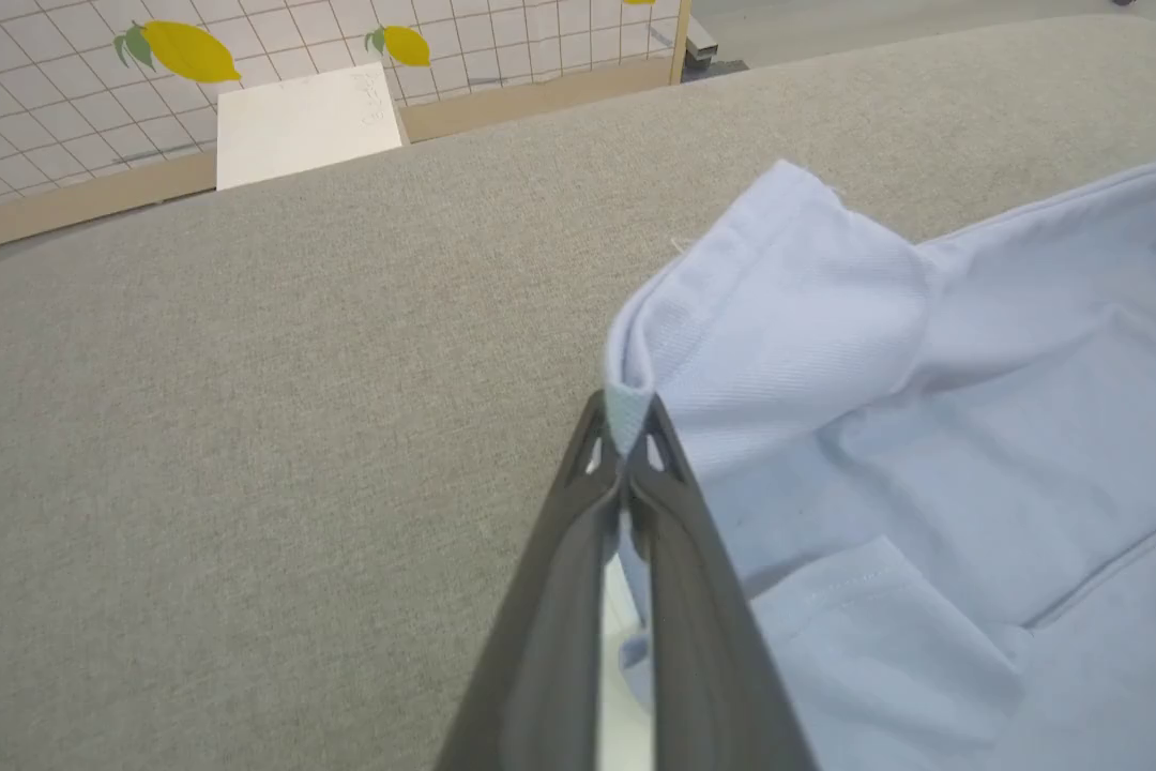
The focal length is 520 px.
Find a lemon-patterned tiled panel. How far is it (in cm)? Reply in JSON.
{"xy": [50, 65], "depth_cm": 57.0}
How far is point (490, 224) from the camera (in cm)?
29.1
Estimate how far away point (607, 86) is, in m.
0.876
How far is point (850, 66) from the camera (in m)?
0.392
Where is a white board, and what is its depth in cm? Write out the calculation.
Location: (307, 118)
Endpoints: (217, 143), (392, 102)
Span in pixels = √((392 - 217)² + (143 - 102)²) = 180 px
Actual span ≈ 22.2 cm
Distance = focal length × actual span / span in pixels = 520 × 22.2 / 180 = 64.1 cm
